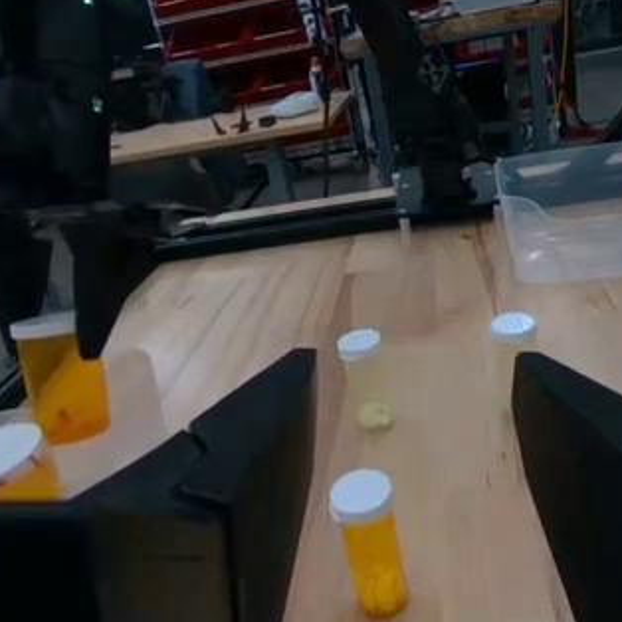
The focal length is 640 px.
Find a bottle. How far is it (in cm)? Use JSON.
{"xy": [361, 510], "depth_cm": 25.7}
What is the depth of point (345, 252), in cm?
71.2
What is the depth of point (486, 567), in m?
0.295
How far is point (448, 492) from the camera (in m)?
0.344
